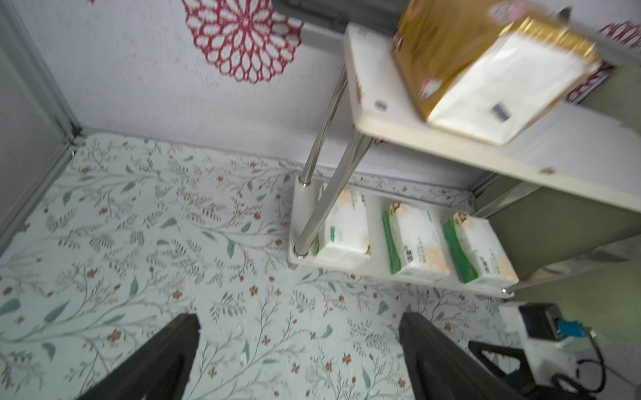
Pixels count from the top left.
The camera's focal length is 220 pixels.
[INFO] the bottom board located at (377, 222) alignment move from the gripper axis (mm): right by 159, down by 180
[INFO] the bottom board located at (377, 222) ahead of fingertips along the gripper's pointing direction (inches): 14
